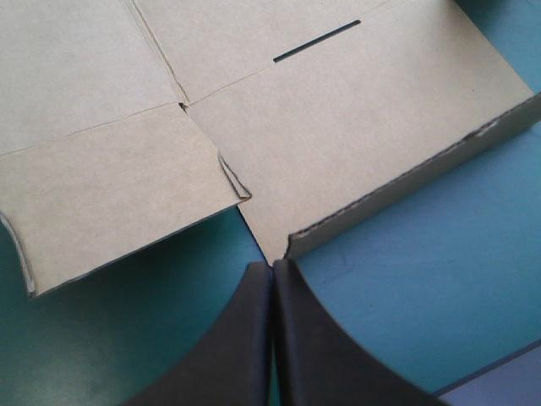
Determine whether the point at column 365, row 342 is positioned farther from the camera than the point at column 204, row 101.
A: No
B: Yes
Answer: A
Which is nearest the camera out of the point at column 511, row 313 and the point at column 234, row 350?
A: the point at column 234, row 350
B: the point at column 511, row 313
Answer: A
Quick sanity check: the point at column 136, row 309 more than 43cm out from the camera?
A: Yes
B: No
Answer: B
How far into the scene is the point at column 526, row 233, counting from the camera?
A: 33cm
B: 22cm
C: 14cm
Answer: B
What's the as-the-crow-flies distance from the point at column 365, row 342 to the point at column 204, row 101?
A: 15cm
B: 10cm
C: 21cm
Answer: A
Can you tell how far the point at column 332, row 205 is from the camera?
A: 22cm
B: 40cm
Answer: A
need distance the point at column 136, row 309 to the point at column 511, row 313
A: 18cm
B: 38cm
Answer: A
